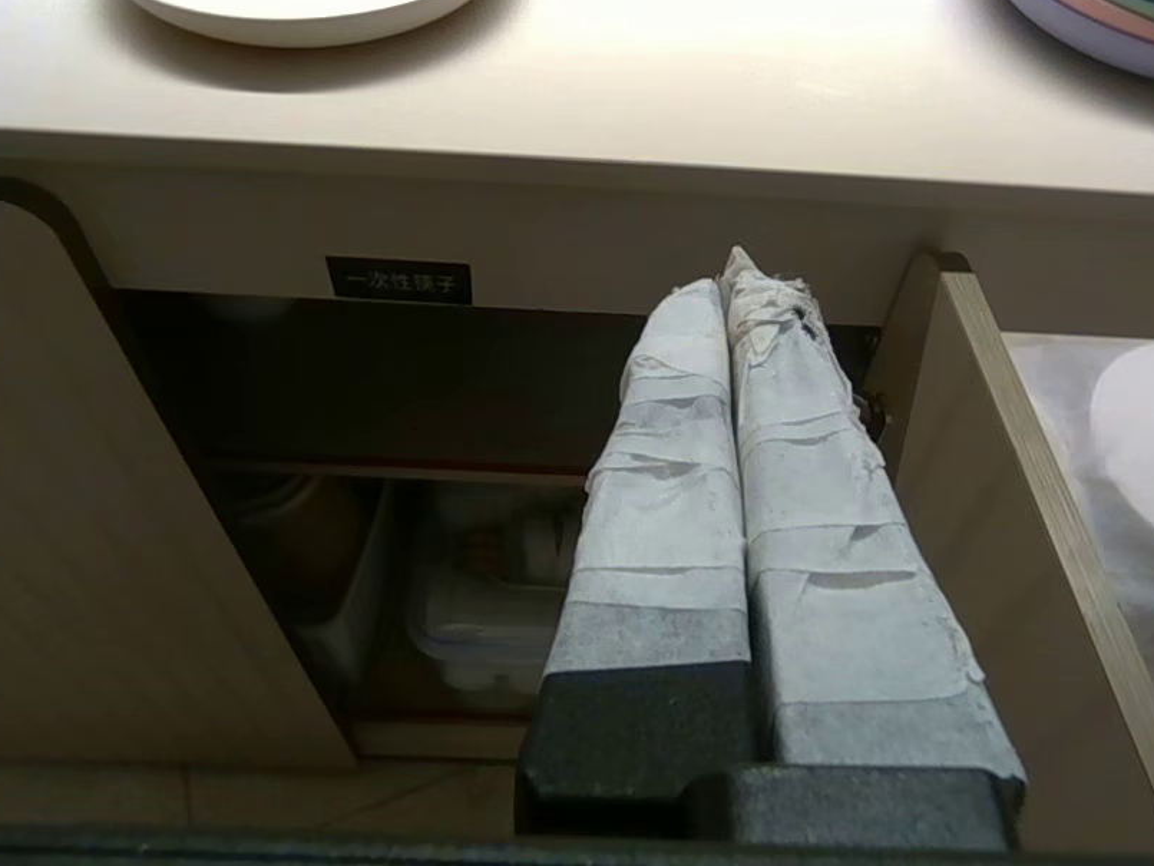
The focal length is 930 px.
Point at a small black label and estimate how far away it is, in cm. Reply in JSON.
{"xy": [369, 280], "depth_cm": 44.7}
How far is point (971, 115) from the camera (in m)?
0.42
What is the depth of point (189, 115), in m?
0.38
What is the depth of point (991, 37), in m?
0.46
